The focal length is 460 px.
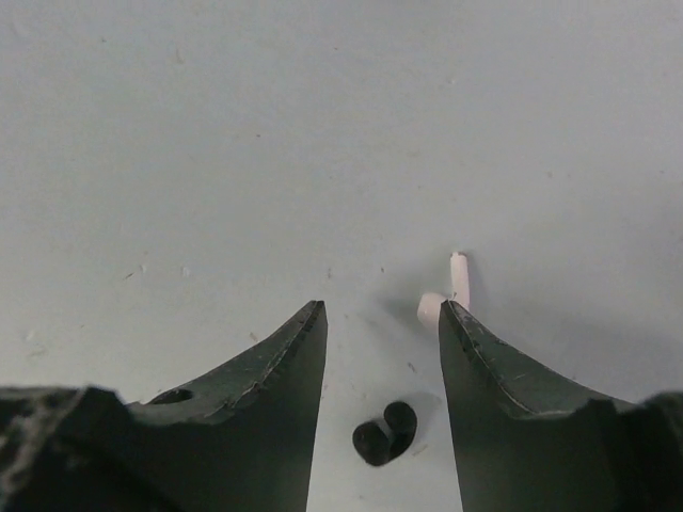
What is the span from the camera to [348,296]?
171 mm

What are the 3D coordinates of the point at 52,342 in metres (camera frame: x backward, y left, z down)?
(-0.160, 0.095, 0.029)

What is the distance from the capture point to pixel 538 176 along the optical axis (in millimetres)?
173

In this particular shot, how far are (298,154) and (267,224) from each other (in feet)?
0.09

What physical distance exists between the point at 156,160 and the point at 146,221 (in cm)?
2.0

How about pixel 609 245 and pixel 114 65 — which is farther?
pixel 609 245

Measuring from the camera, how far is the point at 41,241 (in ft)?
0.51

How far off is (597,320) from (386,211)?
106mm

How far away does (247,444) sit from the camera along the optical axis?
6.4 centimetres

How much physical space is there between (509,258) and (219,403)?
5.46 inches

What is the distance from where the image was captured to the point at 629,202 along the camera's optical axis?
0.592 ft

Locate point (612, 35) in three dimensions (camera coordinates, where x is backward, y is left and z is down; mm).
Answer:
(-167, -104, -85)

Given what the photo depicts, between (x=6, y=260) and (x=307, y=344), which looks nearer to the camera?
(x=307, y=344)

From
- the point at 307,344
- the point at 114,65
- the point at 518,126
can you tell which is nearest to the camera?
the point at 307,344

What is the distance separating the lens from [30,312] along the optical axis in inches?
6.19

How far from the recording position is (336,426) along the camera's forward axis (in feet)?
0.59

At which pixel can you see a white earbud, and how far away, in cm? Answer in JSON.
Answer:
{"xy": [460, 280], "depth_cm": 17.3}

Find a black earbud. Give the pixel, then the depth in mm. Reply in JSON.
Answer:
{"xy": [384, 432], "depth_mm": 179}

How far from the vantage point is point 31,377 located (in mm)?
161
